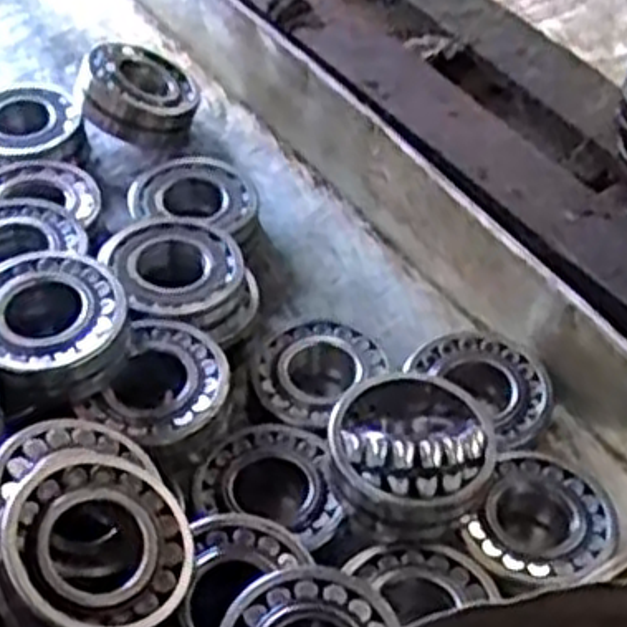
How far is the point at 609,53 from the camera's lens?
4.313ft

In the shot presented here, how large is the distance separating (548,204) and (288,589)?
1.674 feet

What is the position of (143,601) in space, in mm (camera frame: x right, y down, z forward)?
(-96, 161, 583)

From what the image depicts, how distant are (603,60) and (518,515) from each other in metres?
0.746

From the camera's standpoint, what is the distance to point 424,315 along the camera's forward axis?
0.881 metres

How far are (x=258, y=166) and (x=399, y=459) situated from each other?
405 millimetres

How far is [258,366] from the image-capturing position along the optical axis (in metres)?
0.799

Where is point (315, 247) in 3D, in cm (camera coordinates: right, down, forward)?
(0.1, -5.8, 94.1)

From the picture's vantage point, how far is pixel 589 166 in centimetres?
106.1

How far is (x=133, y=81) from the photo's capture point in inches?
37.92

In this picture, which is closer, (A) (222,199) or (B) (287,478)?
(B) (287,478)

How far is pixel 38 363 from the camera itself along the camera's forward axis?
2.270ft

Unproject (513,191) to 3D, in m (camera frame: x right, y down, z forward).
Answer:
(0.186, -0.114, 0.997)

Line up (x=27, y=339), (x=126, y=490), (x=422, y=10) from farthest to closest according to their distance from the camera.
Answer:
(x=422, y=10) > (x=27, y=339) > (x=126, y=490)

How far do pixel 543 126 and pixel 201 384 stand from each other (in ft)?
1.713

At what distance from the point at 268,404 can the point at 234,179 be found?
0.740 feet

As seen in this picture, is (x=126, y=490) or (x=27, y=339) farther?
(x=27, y=339)

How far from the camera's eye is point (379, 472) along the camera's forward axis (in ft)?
2.229

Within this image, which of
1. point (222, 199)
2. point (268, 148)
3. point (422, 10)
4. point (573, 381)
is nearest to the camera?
point (573, 381)

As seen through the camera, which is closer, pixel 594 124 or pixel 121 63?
pixel 121 63

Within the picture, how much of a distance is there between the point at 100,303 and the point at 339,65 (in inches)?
19.43

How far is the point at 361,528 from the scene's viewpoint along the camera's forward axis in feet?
2.342

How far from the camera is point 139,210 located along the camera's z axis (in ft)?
3.054
